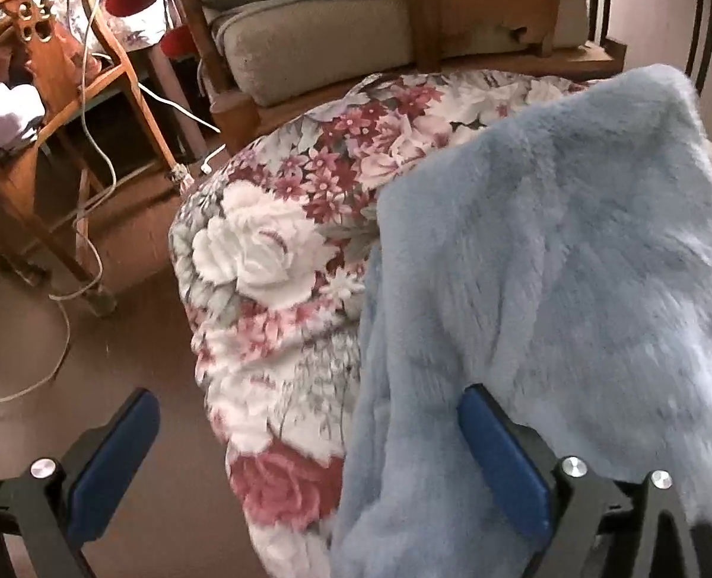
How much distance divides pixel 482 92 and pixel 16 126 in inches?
25.96

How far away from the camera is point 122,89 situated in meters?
0.626

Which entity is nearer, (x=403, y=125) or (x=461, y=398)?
(x=461, y=398)

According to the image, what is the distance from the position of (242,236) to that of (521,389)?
7.70 inches

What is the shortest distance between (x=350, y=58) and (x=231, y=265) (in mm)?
205

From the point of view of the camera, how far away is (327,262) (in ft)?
0.752

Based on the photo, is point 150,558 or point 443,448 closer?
point 443,448

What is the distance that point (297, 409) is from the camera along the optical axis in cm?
19.5

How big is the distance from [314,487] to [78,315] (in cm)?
84.4

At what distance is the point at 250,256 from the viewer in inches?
9.19

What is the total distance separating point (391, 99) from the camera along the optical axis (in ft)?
0.729

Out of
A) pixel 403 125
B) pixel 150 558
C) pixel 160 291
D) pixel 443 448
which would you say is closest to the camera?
pixel 443 448

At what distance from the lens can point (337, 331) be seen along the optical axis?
21.5cm

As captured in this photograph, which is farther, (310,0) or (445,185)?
(310,0)

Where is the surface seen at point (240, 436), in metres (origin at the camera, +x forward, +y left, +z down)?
(0.201, 0.068, 0.090)

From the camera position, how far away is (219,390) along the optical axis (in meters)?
0.222

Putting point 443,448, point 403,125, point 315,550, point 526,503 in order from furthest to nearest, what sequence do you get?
point 403,125 > point 315,550 > point 443,448 > point 526,503

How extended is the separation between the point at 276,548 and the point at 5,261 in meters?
1.372

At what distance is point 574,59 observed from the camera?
328 mm

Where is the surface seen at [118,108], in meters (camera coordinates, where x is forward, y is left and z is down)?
(1.077, 0.900, -0.721)

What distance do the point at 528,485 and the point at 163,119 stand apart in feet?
3.576

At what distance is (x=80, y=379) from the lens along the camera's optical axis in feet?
2.003

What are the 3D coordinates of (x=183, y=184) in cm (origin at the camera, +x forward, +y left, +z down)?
(90.5, 47.2, -29.6)
